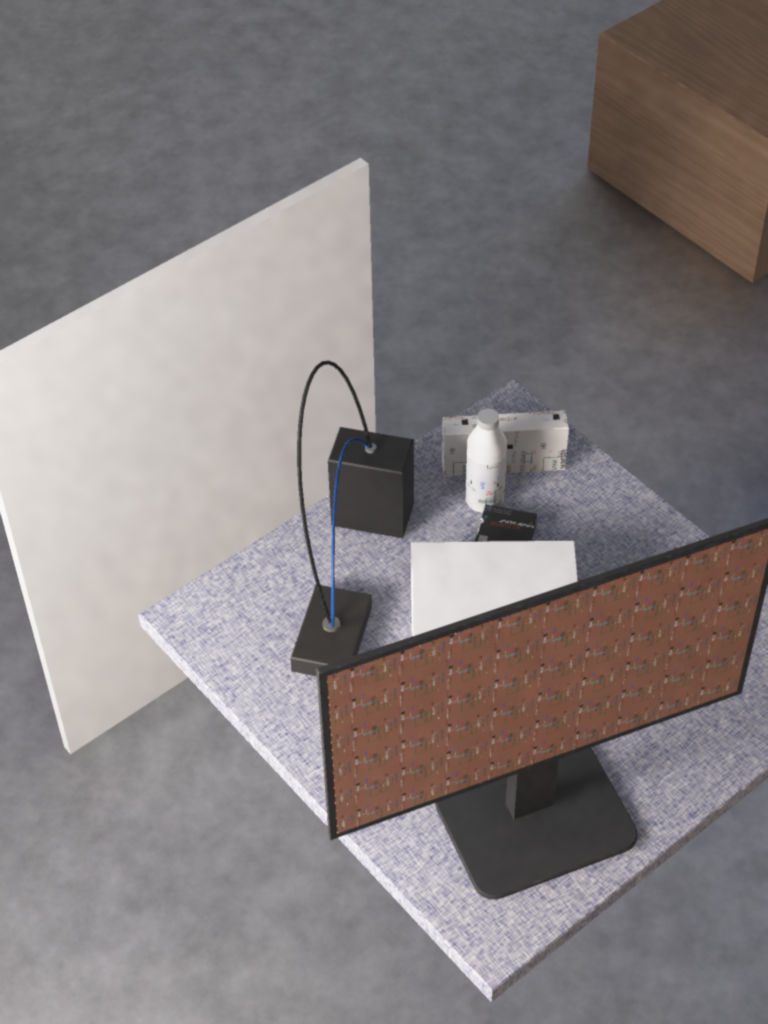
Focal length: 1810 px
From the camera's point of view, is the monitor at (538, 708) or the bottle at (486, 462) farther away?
Comparing the bottle at (486, 462) with the monitor at (538, 708), the object at greater depth is the bottle.
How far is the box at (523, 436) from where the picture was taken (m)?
In camera coordinates, the box at (523, 436) has a depth of 2.6 m.
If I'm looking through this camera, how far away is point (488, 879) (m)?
The z-distance from the camera to point (488, 879) is 2.2 m.
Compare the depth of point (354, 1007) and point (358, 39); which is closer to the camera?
Between point (354, 1007) and point (358, 39), the one closer to the camera is point (354, 1007).
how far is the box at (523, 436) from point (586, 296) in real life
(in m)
Between point (586, 296) and the box at (523, 436), the distance is 1.5 m.
